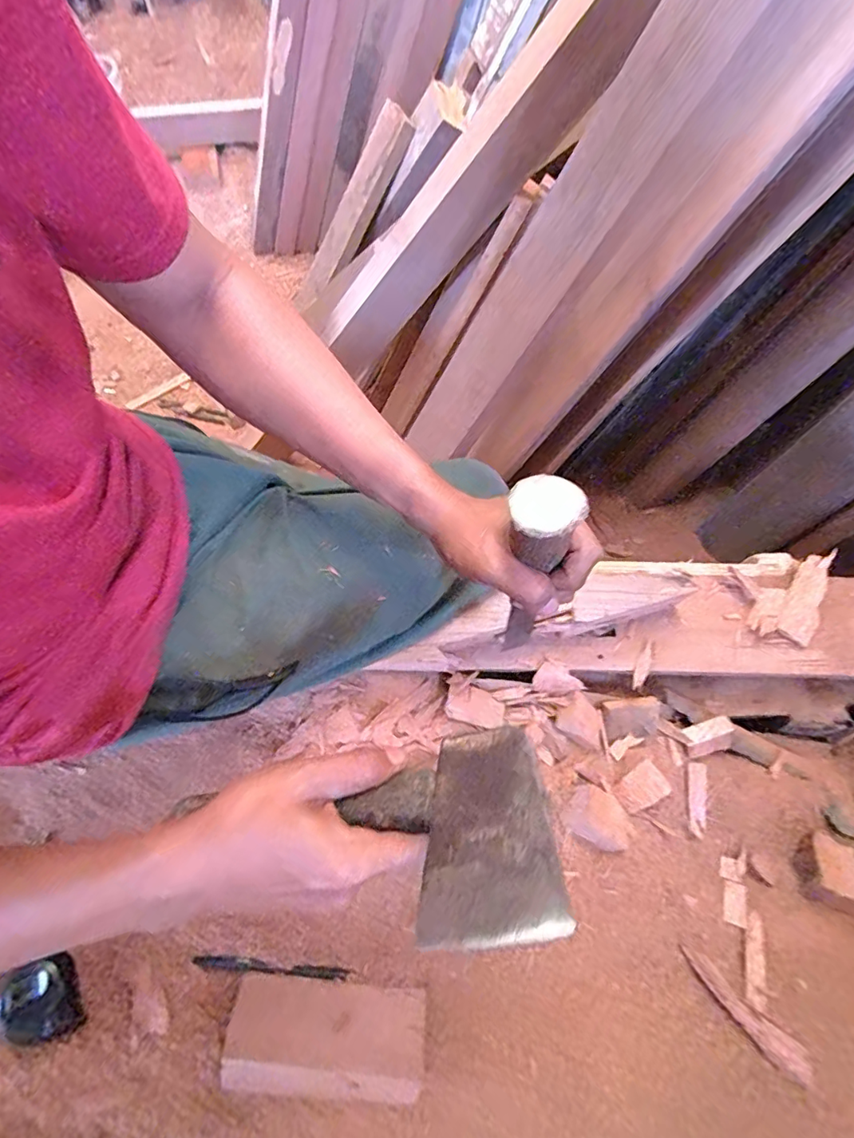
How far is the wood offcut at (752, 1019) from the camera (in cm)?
51.7
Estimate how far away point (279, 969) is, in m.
0.481
